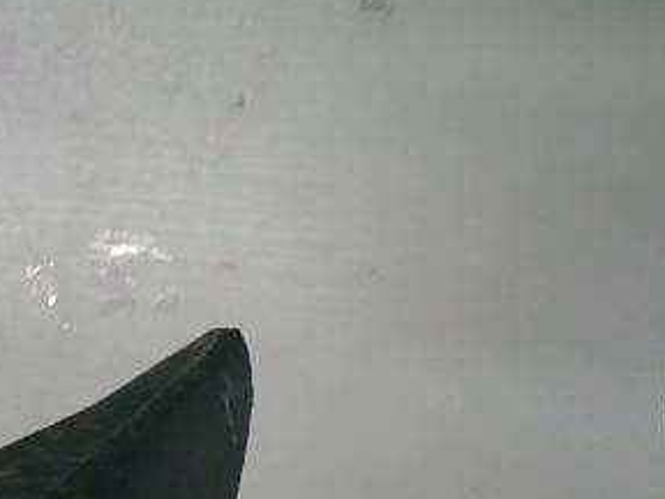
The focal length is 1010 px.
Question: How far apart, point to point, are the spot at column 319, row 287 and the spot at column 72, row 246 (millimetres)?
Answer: Approximately 80 millimetres

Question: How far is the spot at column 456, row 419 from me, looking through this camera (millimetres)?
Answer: Approximately 348 millimetres

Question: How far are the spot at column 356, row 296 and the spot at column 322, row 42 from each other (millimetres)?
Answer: Approximately 84 millimetres

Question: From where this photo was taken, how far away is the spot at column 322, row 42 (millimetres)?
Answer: Approximately 309 millimetres

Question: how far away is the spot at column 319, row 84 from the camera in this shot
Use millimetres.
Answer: Approximately 313 millimetres

